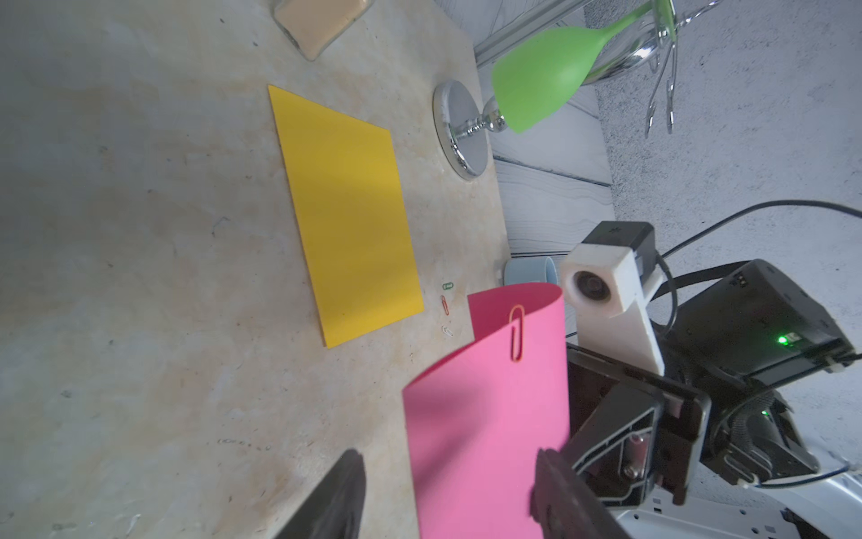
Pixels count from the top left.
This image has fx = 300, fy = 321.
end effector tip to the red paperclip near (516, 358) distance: 4cm
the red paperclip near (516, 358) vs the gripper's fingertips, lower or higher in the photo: higher
